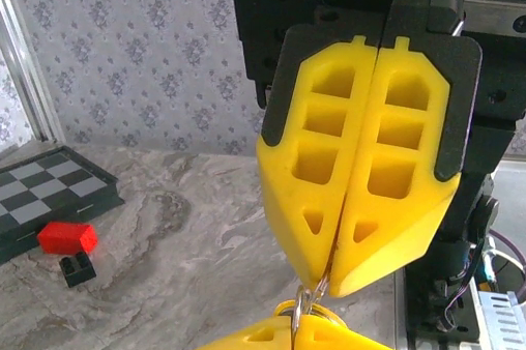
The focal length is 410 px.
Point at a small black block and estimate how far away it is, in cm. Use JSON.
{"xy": [78, 269], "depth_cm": 47.0}
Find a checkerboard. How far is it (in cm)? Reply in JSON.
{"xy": [2, 207], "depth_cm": 54.0}
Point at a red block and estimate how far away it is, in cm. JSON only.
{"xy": [62, 238], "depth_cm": 50.3}
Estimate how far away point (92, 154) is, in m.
0.752
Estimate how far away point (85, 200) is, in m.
0.562
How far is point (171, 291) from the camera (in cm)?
46.1
